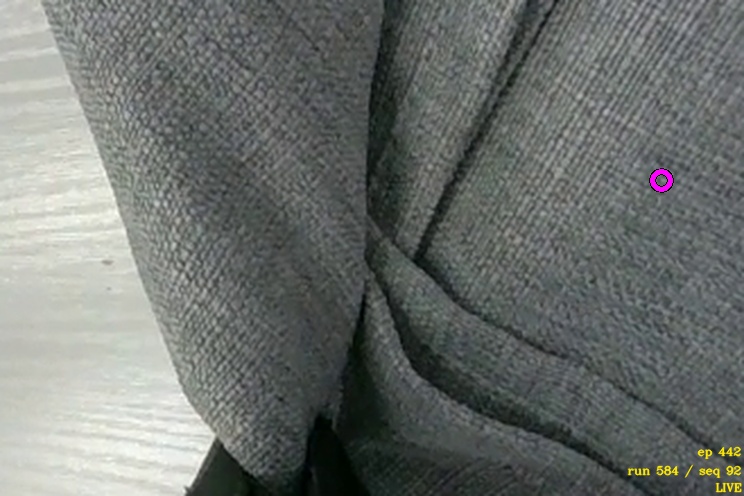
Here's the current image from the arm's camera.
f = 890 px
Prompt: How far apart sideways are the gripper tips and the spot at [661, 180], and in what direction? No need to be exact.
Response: 5 cm right

